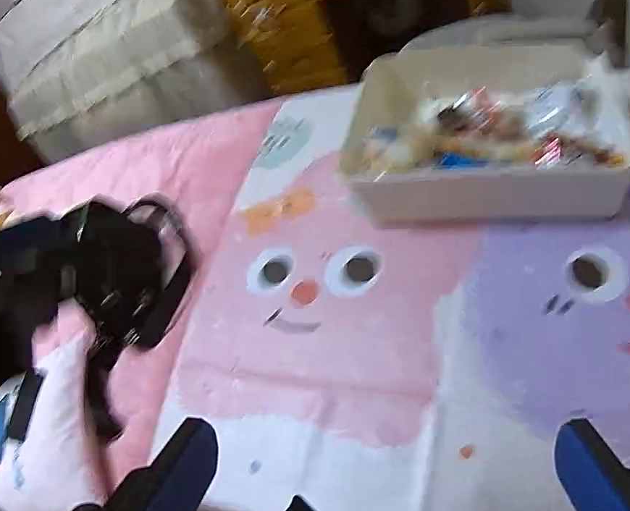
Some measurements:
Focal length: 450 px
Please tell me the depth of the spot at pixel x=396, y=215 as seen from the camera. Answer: ~48.4 centimeters
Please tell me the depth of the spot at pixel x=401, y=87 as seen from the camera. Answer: ~60.1 centimeters
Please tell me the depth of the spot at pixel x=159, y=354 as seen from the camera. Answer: ~72.5 centimeters
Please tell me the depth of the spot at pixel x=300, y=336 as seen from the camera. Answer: ~47.3 centimeters
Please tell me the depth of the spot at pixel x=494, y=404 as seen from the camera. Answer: ~34.7 centimeters
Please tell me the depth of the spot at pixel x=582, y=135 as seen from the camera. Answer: ~42.0 centimeters
